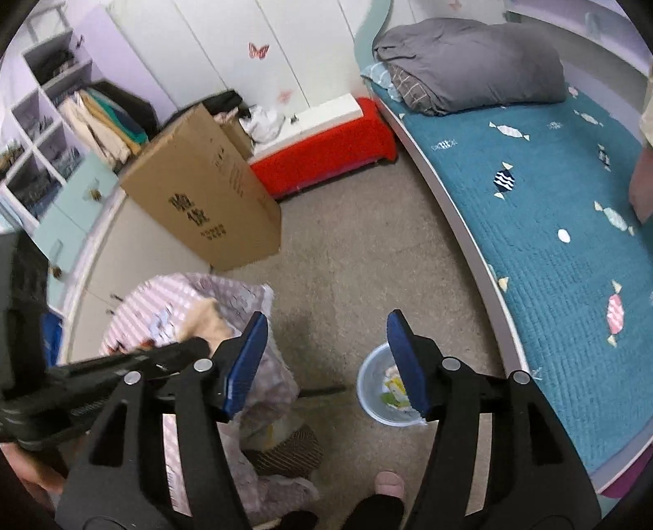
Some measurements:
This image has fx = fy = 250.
<question>Along the viewing direction, how far away is the bin seen at (369, 388)?
A) 68.3 centimeters
B) 284.3 centimeters
C) 33.5 centimeters
D) 139.4 centimeters</question>
<answer>A)</answer>
<question>For this image, is the spot at (473, 256) less than 37 centimeters away from the camera?
A) No
B) Yes</question>
<answer>A)</answer>
<question>Does the spot at (445, 174) lie beyond 100 centimeters of the camera?
A) No
B) Yes</question>
<answer>A)</answer>
<question>Tell me how far into the scene the spot at (355, 327) sits, measured from the camera.
A) 159.2 centimeters
B) 101.2 centimeters
C) 250.4 centimeters
D) 64.3 centimeters</question>
<answer>B)</answer>
<question>What's the distance between the bin seen at (369, 388) and the spot at (355, 327)?
A) 64.7 centimeters
B) 34.7 centimeters
C) 120.4 centimeters
D) 224.3 centimeters</question>
<answer>B)</answer>
<question>Estimate the distance that separates the spot at (473, 256) and the spot at (327, 96).
A) 130.1 centimeters
B) 260.8 centimeters</question>
<answer>A)</answer>
